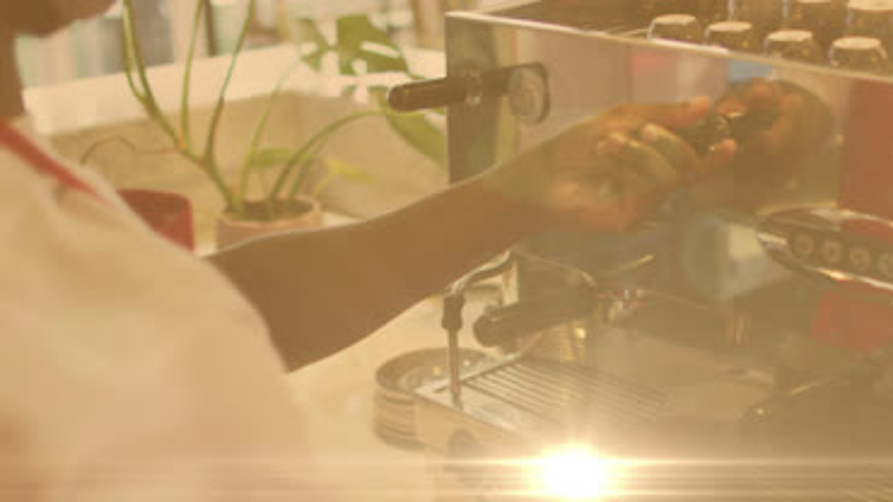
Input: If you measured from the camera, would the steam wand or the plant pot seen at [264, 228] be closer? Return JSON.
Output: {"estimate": "steam wand"}
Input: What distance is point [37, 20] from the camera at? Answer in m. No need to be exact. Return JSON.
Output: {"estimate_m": 1.2}
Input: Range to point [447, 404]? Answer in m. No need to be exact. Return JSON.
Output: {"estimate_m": 1.8}
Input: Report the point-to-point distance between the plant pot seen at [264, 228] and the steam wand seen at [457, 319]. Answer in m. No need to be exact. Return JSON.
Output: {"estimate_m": 0.8}
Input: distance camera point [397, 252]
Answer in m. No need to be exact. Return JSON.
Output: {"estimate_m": 1.7}
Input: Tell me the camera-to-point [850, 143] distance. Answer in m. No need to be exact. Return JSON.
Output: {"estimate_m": 1.5}
